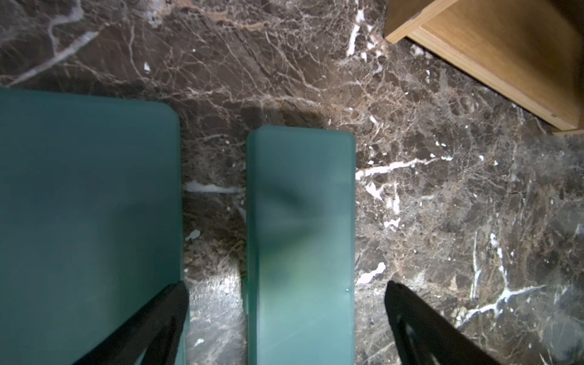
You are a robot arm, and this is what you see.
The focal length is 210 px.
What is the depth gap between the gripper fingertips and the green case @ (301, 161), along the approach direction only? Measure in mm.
48mm

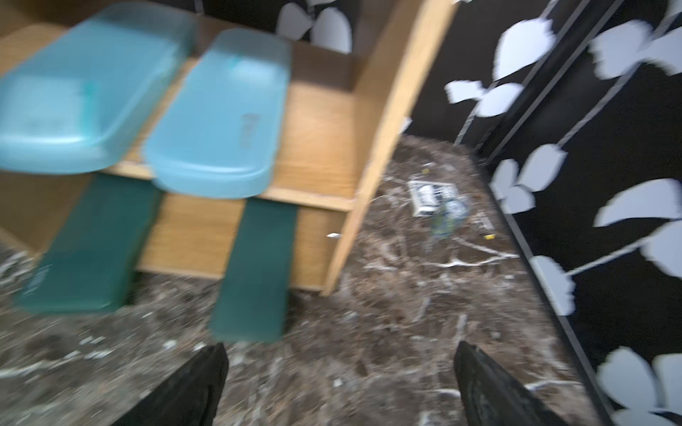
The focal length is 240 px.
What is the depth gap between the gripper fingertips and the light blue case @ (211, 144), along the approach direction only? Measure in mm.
93mm

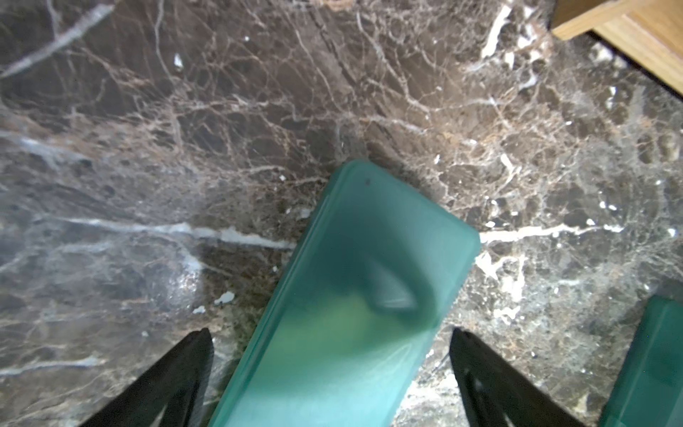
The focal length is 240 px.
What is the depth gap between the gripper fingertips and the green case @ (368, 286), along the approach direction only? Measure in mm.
8mm

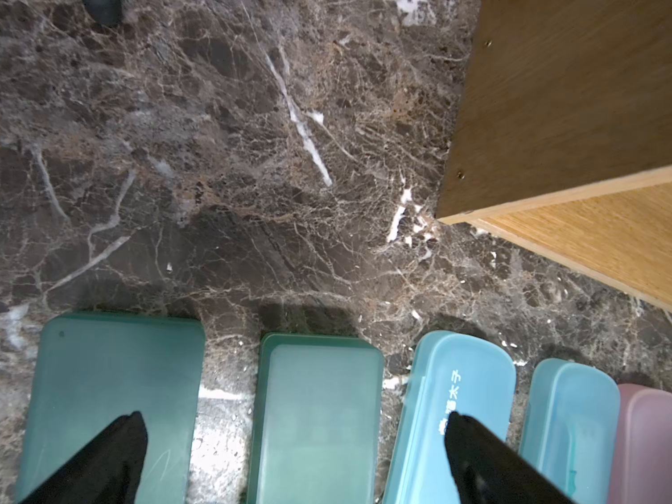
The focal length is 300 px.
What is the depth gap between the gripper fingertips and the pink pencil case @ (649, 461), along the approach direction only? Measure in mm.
100mm

